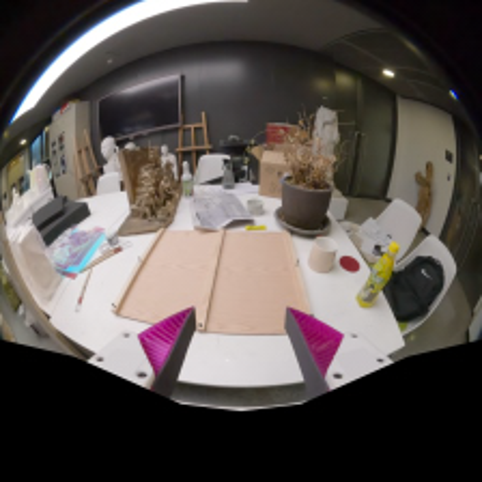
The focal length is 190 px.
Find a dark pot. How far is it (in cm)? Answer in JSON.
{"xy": [306, 205], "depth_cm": 71.4}
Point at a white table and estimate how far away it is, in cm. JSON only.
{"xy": [93, 319], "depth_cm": 40.6}
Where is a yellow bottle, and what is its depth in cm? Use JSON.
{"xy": [379, 274], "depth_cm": 39.3}
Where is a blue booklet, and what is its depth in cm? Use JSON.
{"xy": [82, 250], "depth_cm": 63.3}
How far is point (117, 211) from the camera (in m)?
1.030
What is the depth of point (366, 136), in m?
2.497
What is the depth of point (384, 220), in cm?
126.9
